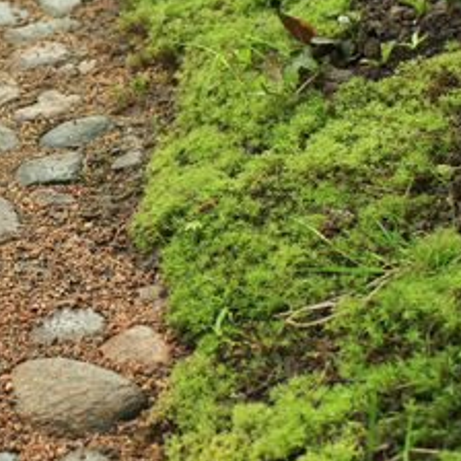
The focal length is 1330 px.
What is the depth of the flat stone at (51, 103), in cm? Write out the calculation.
Edges: (16, 110), (77, 104)
True size ≈ 17.2 cm
Apparent size = √((77 - 16)² + (110 - 104)²) = 61 px
Distance = focal length · true size / apparent size = 1330 · 17.2 / 61 = 375.0 cm
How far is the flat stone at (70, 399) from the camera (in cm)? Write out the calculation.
Edges: (11, 375), (144, 404)
True size ≈ 27.6 cm
Apparent size = √((144 - 11)² + (404 - 375)²) = 136 px
Distance = focal length · true size / apparent size = 1330 · 27.6 / 136 = 269.9 cm
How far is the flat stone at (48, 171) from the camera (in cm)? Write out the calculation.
Edges: (15, 174), (81, 165)
True size ≈ 17.1 cm
Apparent size = √((81 - 15)² + (174 - 165)²) = 67 px
Distance = focal length · true size / apparent size = 1330 · 17.1 / 67 = 339.4 cm
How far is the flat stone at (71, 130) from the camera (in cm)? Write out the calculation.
Edges: (39, 142), (112, 125)
True size ≈ 20.0 cm
Apparent size = √((112 - 39)² + (142 - 125)²) = 75 px
Distance = focal length · true size / apparent size = 1330 · 20.0 / 75 = 354.7 cm
